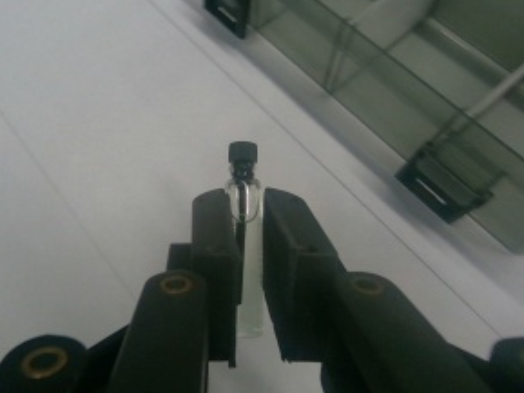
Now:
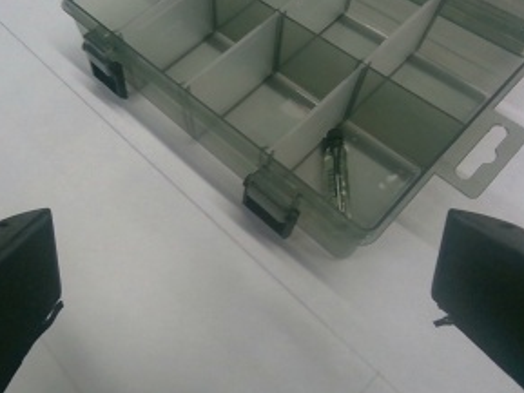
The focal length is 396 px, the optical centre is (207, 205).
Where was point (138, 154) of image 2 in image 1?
[258, 107]
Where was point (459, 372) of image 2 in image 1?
out of view
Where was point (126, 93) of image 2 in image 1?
[244, 31]
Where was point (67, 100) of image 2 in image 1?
[170, 36]
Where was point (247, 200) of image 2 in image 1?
[410, 174]
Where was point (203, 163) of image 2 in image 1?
[339, 124]
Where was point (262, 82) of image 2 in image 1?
[410, 30]
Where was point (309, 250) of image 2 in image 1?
[473, 240]
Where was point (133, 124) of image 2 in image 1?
[251, 70]
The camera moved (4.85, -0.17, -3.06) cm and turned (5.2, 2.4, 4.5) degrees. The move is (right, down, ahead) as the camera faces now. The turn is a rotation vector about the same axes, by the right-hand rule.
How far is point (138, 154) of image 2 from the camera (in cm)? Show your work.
In image 1: (258, 107)
Lens distortion: small
Without the rotation = (258, 107) rotated by (-5.2, -2.4, -4.5) degrees = (234, 142)
Parallax in x = 234 − 138 = 96 px
Pixels from centre = 234 − 207 = 27 px
Depth = (focal length × move right − pixels from centre × move ahead) / parallax = (396 × 4.85 − 27 × (-3.06)) / 96 = (1920.6 − (-82.62)) / 96 = 2003.22 / 96 = 20.9 cm
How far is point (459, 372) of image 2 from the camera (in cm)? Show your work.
In image 1: out of view, so can't triangulate
Depth ≈ 15.6 cm
